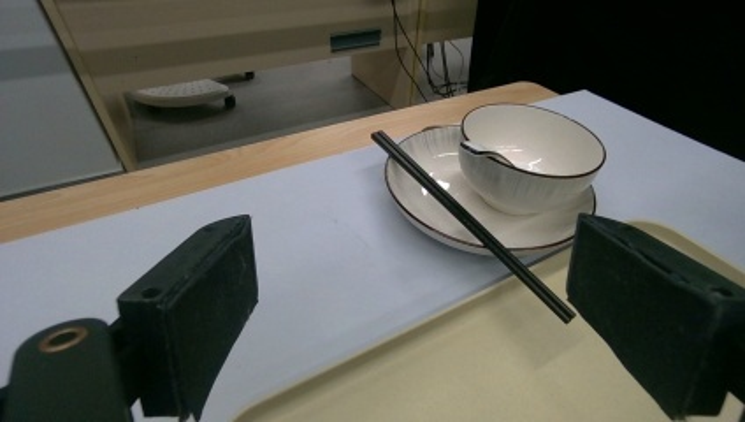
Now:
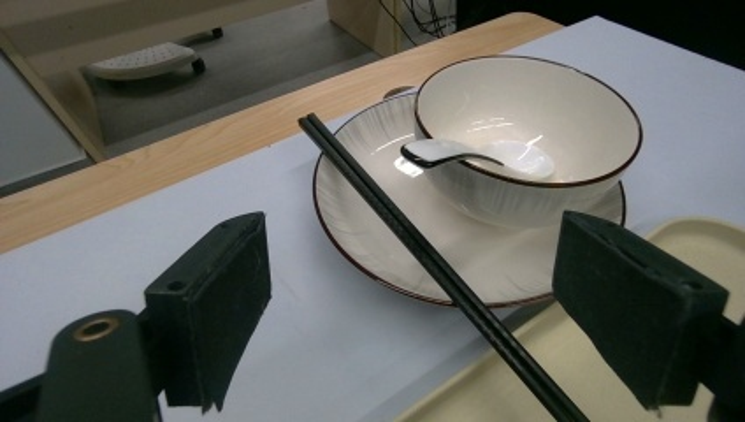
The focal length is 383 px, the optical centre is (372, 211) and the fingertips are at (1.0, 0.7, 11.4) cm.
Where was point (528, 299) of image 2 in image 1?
[534, 248]
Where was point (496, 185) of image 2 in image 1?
[513, 176]
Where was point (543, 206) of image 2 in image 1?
[542, 192]
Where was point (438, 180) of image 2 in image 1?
[474, 177]
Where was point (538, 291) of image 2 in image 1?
[540, 248]
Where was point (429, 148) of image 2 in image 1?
[476, 145]
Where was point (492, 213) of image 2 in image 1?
[509, 199]
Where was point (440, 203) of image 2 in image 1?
[473, 195]
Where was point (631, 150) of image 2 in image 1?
[598, 163]
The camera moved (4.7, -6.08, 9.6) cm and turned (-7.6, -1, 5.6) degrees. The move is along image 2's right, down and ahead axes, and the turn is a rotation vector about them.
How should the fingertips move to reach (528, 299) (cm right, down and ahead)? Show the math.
In image 1: (534, 248)
Lens distortion: small
Corrected for the turn = (534, 248) rotated by (7.6, 1, -5.6) degrees = (542, 181)
Shift in y = 181 - 299 = -118 px
Pixels from centre = 181 - 211 = -30 px
Depth = (focal length * move down - pixels from centre * move ahead) / shift = (383 * (-6.08) - (-30) * 9.6) / (-118) = (-2328.64 - (-288)) / (-118) = -2040.64 / (-118) = 17.3 cm
Right of the camera = (x - centre x) * depth / focal length = (528 - 372) * 17.3 / 383 = 7.0 cm
Down from the camera = (y - centre y) * depth / focal length = (299 - 211) * 17.3 / 383 = 4.0 cm
From the fingertips = (right, down, depth) - fingertips = (7.0, 4.0, 17.3) - (1.0, 0.7, 11.4) = (6.0, 3.3, 5.9) cm
Between the fingers? no
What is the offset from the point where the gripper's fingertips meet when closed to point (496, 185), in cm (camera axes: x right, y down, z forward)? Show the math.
In image 1: (513, 176)
Lens distortion: small
Corrected for the turn = (513, 176) rotated by (7.6, 1, -5.6) degrees = (517, 109)
Shift in y = 109 - 185 = -76 px
Pixels from centre = 109 - 211 = -102 px
Depth = (focal length * move down - pixels from centre * move ahead) / shift = (383 * (-6.08) - (-102) * 9.6) / (-76) = (-2328.64 - (-979.2)) / (-76) = -1349.44 / (-76) = 17.8 cm
Right of the camera = (x - centre x) * depth / focal length = (496 - 372) * 17.8 / 383 = 5.8 cm
Down from the camera = (y - centre y) * depth / focal length = (185 - 211) * 17.8 / 383 = -1.2 cm
From the fingertips = (right, down, depth) - fingertips = (5.8, -1.2, 17.8) - (1.0, 0.7, 11.4) = (4.8, -1.9, 6.4) cm
Between the fingers? no
